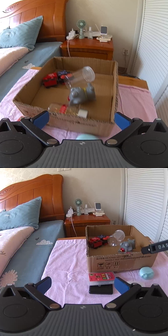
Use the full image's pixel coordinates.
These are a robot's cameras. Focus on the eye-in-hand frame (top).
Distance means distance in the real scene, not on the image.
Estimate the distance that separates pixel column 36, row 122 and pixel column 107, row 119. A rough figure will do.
19 cm.
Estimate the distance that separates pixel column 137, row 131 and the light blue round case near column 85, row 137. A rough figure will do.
16 cm.
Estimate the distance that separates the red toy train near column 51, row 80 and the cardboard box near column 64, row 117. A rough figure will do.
17 cm.
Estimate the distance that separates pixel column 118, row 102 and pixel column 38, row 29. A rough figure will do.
106 cm.
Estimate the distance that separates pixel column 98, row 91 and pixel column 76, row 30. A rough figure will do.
98 cm.
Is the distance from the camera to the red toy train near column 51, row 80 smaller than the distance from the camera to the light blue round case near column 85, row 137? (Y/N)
N.
